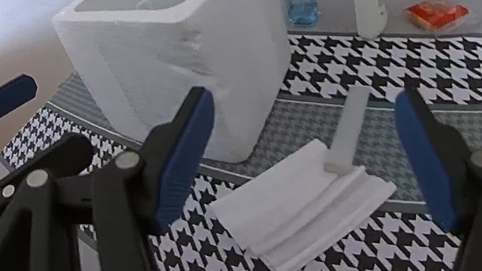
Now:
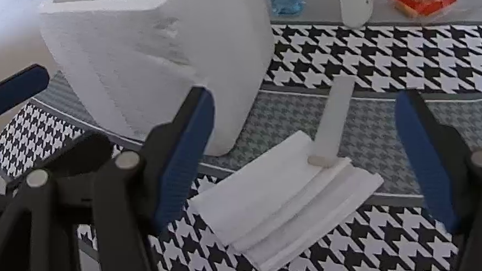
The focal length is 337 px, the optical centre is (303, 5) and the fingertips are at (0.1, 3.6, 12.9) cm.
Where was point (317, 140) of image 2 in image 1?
[332, 148]
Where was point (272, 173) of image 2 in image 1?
[288, 179]
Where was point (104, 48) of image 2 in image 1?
[126, 57]
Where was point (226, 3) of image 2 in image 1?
[247, 15]
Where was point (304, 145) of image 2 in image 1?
[319, 153]
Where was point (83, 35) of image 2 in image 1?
[105, 45]
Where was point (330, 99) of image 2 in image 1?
[345, 108]
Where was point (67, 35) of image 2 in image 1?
[88, 44]
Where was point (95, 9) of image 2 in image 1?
[118, 19]
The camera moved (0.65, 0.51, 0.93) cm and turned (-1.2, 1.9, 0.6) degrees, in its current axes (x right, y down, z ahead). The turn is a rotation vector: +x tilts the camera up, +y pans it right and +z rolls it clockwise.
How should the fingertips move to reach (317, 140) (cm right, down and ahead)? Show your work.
Same point in image 1: (332, 148)
Lens distortion: too large to triangulate
Depth ≈ 27.3 cm
Right of the camera ≈ 1.2 cm
Down from the camera ≈ 11.6 cm
From the fingertips = (right, down, depth) - fingertips = (1.2, 11.6, 27.3) - (0.1, 3.6, 12.9) = (1.1, 8.0, 14.4) cm
Would the fingertips close on that exact spot? no
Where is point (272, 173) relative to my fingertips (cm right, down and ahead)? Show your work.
Same point in image 1: (288, 179)
Lens distortion: too large to triangulate
Depth ≈ 24.8 cm
Right of the camera ≈ -2.6 cm
Down from the camera ≈ 13.6 cm
From the fingertips = (right, down, depth) - fingertips = (-2.6, 13.6, 24.8) - (0.1, 3.6, 12.9) = (-2.7, 10.0, 11.9) cm
Would the fingertips close on that exact spot? no
